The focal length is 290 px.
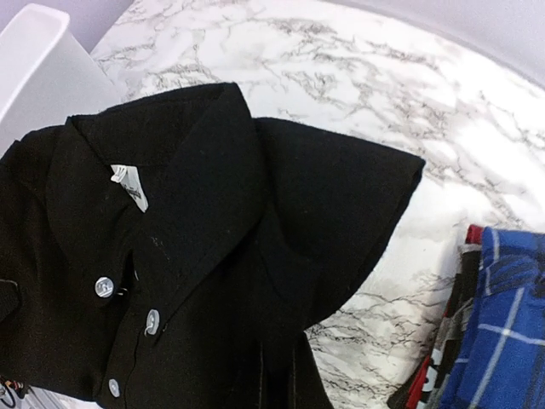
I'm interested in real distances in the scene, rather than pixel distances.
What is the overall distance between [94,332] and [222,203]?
0.114 meters

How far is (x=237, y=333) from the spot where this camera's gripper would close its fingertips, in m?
0.013

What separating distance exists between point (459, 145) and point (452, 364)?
0.743 ft

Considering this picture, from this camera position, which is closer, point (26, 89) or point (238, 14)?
point (26, 89)

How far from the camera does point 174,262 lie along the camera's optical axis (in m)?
0.106

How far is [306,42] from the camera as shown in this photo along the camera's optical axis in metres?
0.347

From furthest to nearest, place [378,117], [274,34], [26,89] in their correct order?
[274,34] > [378,117] > [26,89]

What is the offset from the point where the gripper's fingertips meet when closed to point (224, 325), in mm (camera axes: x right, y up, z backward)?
(-16, 8, -4)

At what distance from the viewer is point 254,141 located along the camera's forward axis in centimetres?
9.7

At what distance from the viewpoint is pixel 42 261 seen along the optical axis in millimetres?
134

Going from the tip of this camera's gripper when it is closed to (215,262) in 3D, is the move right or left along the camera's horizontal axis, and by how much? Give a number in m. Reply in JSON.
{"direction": "left", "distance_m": 0.018}

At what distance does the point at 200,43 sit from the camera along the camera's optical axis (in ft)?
1.261

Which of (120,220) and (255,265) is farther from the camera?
(120,220)

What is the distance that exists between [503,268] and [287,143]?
162 millimetres

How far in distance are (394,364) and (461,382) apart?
113mm

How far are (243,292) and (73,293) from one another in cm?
10.9

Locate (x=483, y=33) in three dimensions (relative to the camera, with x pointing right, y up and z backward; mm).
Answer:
(302, 234, -281)

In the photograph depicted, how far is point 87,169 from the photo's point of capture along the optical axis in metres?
0.143

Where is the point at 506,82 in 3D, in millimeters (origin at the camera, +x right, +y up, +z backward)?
(324, 161, -279)

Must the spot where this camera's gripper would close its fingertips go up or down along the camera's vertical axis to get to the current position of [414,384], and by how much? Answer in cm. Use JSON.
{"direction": "down", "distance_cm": 10.8}

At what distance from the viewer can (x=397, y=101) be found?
301 mm

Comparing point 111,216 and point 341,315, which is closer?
point 111,216

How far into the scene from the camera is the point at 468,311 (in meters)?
0.175

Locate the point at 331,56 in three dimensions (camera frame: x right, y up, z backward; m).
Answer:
(0.084, 0.184, -0.334)

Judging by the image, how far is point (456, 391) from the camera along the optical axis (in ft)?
0.427

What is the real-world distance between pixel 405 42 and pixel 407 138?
152 millimetres

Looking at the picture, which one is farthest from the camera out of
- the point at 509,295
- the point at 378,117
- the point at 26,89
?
the point at 378,117
